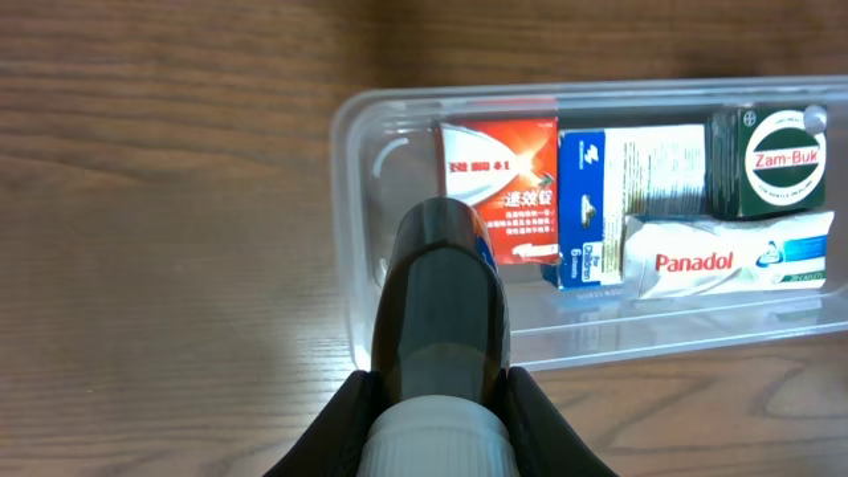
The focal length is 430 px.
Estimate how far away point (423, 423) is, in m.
0.07
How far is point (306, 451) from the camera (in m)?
0.06
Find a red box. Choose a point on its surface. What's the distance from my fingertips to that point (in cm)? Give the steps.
Where the fingertips would meet: at (422, 391), depth ≈ 9.5 cm
Red box: at (498, 153), depth ≈ 24.2 cm
Ahead = object depth - fingertip depth = 24.2 - 9.5 = 14.7 cm
Right of the fingertips ≈ 4.1 cm
Down from the fingertips ≈ -8.2 cm
Straight-line distance = sqrt(ahead^2 + right^2 + down^2) = sqrt(14.7^2 + 4.1^2 + (-8.2)^2) = 17.3 cm
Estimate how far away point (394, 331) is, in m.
0.10
